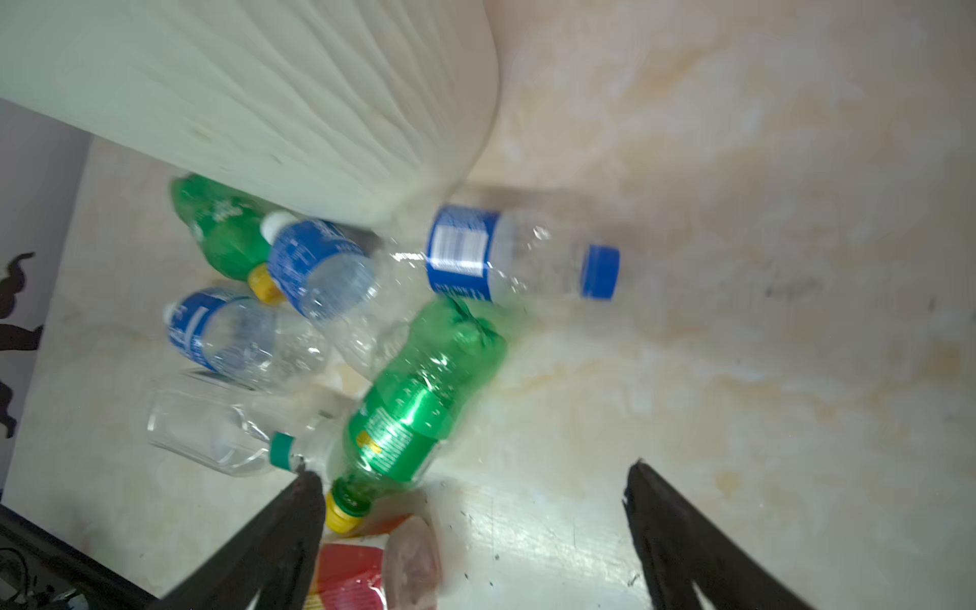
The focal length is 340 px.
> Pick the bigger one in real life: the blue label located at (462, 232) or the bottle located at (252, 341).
the bottle
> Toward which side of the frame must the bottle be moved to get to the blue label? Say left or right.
right
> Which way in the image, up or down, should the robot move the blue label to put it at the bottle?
down
